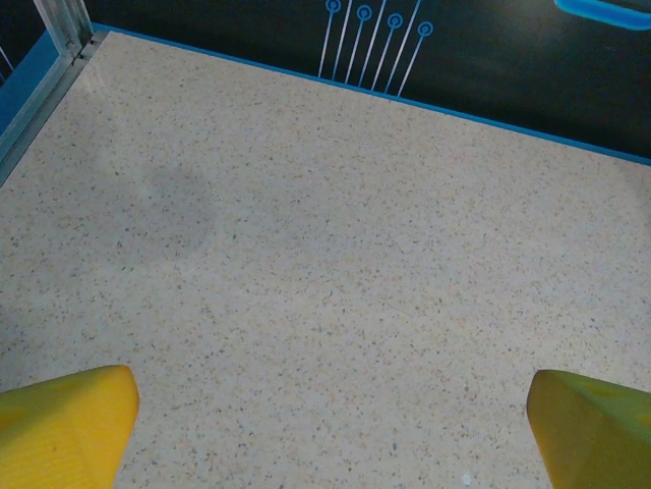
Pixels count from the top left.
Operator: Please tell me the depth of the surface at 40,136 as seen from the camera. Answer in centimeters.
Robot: 39.8
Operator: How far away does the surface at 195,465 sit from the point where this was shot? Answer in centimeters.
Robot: 29.0
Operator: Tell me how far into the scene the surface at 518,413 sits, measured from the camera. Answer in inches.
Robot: 13.8
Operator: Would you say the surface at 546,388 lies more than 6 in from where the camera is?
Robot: nope
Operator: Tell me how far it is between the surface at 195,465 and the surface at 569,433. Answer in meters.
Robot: 0.285
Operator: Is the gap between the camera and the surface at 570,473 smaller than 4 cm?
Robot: nope
